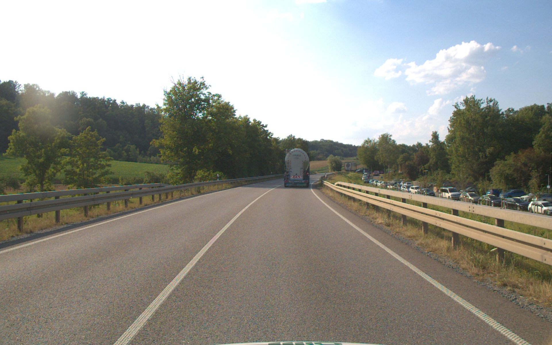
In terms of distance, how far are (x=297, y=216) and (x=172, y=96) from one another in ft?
142

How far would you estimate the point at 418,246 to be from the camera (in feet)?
32.0

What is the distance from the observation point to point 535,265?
787 centimetres

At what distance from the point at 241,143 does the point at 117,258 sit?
58.1 m

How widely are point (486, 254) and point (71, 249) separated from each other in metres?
7.50

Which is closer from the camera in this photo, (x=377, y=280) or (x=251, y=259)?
(x=377, y=280)

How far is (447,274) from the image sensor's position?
6.95 meters

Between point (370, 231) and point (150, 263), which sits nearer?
point (150, 263)

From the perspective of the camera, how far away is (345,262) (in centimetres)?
778

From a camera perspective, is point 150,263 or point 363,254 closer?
point 150,263

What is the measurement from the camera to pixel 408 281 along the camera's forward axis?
643cm

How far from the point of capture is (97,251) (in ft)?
27.8

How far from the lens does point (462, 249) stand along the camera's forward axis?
867cm

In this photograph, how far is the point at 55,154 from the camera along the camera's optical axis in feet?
257

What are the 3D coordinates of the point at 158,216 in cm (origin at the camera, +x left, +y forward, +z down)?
(396, 1508, 145)

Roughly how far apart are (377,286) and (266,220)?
8579mm

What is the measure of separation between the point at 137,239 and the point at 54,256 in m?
2.17

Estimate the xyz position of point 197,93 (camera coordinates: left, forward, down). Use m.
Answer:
(10.25, 57.30, -9.03)

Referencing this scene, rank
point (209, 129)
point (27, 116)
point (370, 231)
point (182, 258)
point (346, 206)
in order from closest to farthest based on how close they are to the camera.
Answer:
point (182, 258) → point (370, 231) → point (346, 206) → point (209, 129) → point (27, 116)

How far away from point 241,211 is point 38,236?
7.96 meters

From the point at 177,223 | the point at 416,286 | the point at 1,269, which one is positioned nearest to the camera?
the point at 416,286

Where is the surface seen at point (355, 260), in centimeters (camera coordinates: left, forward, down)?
(-128, 791, 147)

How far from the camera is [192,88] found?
182ft
